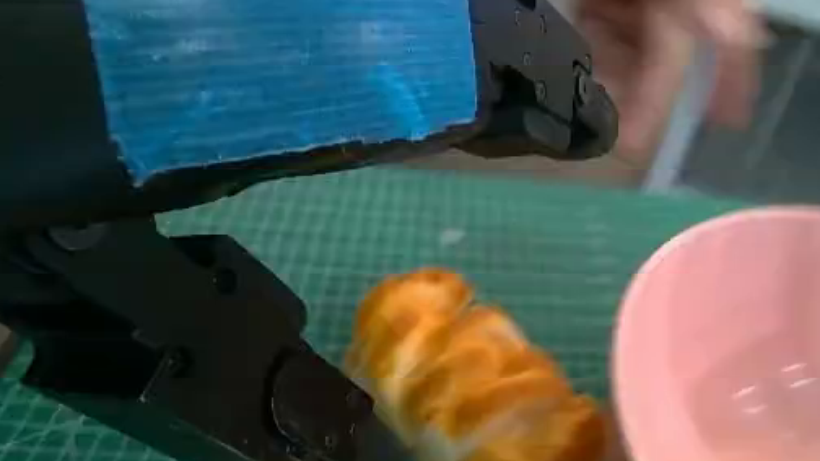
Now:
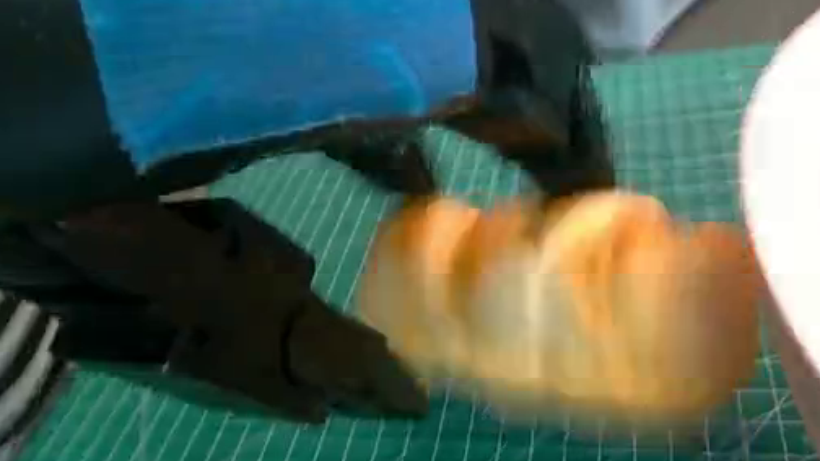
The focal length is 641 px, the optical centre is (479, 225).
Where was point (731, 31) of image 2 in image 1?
hidden
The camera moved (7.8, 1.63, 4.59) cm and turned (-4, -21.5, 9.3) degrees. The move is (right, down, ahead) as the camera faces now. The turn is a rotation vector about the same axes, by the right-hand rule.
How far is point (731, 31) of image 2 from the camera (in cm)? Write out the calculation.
Match in image 1: hidden, so can't triangulate
Depth: about 148.5 cm
